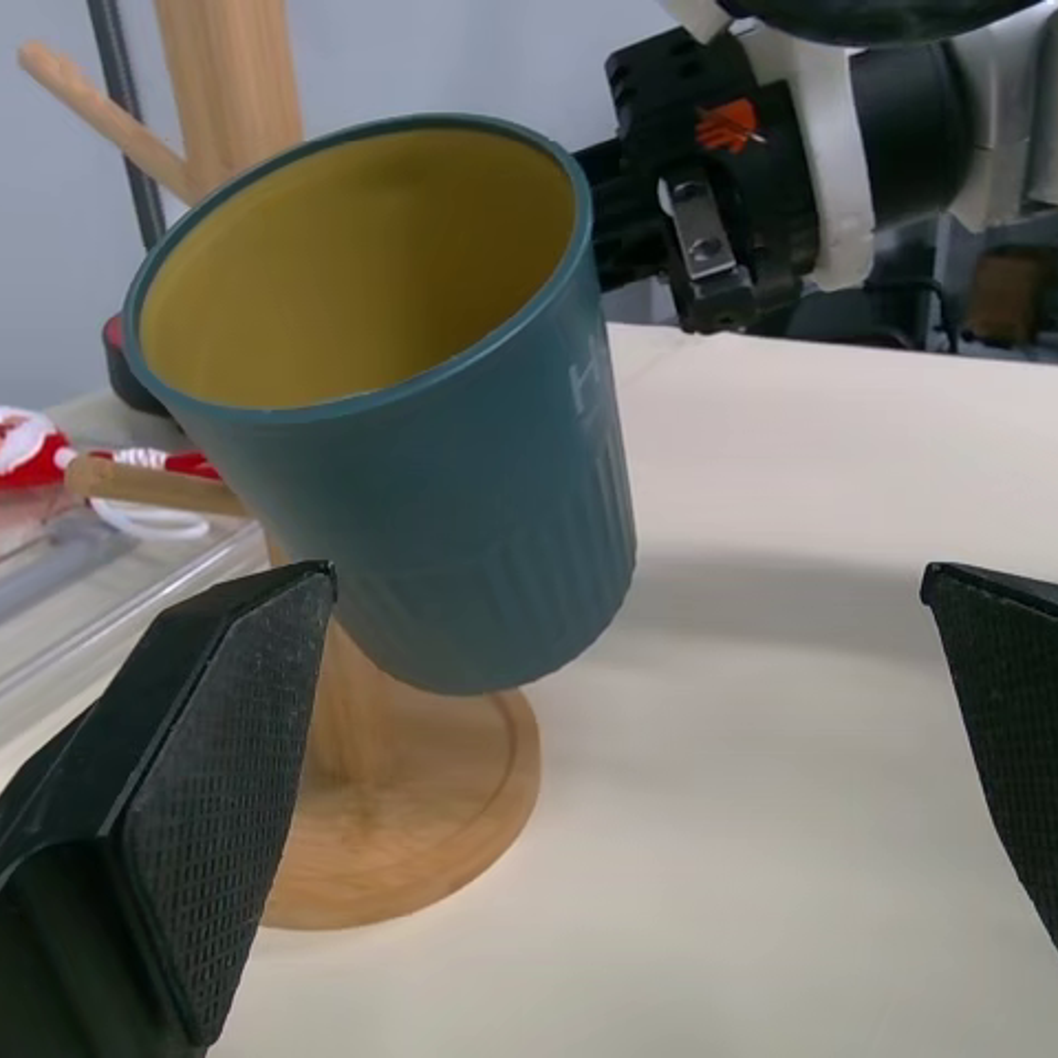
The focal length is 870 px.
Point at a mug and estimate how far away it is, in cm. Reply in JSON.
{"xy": [428, 413], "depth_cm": 13.5}
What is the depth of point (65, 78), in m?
0.220
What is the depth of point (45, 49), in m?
0.226
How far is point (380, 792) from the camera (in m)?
0.287
